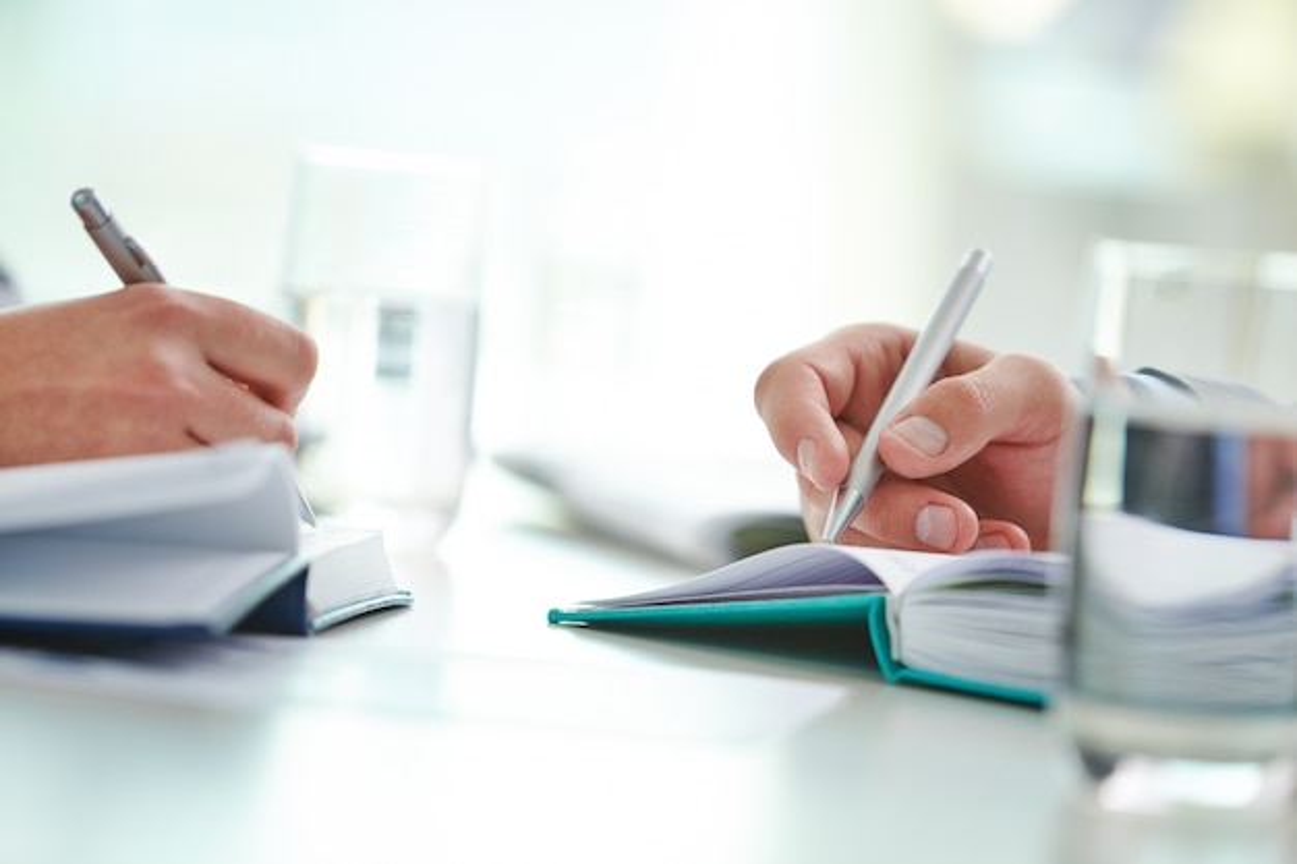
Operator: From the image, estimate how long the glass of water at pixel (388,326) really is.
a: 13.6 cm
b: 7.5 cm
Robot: a
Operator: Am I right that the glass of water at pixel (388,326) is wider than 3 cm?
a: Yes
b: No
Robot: a
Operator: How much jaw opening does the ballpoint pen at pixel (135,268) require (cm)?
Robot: 1.2 cm
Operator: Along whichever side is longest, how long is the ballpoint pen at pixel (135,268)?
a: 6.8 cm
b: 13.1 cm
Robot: b
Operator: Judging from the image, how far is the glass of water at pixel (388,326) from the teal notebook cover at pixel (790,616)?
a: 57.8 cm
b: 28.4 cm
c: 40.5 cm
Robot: b
